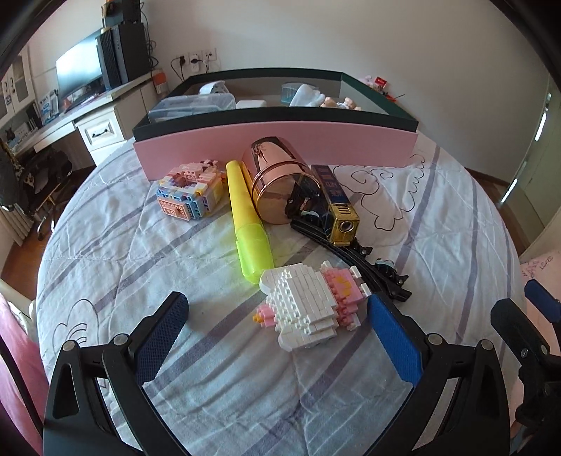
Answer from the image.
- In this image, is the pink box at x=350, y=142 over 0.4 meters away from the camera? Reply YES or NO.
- NO
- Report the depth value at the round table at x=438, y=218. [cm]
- 15.7 centimeters
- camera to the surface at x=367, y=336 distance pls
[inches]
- 4.0 inches
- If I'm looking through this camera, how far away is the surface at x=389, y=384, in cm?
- 8.2 centimeters
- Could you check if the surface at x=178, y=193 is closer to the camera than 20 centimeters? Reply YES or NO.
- YES
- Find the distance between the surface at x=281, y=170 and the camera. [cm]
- 12.9 centimeters
